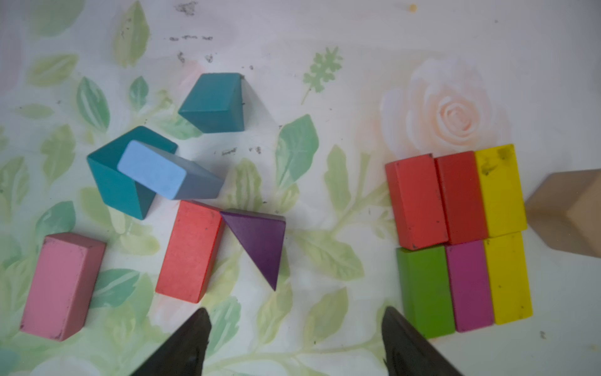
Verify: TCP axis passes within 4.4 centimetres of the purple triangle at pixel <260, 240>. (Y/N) Y
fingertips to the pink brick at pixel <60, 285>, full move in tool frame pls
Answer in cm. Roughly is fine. 15 left; 2 down; 3 forward
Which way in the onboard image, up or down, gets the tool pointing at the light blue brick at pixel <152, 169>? up
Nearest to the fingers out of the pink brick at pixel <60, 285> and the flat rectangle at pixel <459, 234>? flat rectangle
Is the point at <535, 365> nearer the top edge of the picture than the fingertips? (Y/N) N
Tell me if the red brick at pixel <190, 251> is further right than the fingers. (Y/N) N
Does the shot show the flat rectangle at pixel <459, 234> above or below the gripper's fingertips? above
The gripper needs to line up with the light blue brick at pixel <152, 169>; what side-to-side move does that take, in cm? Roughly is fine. 7 left
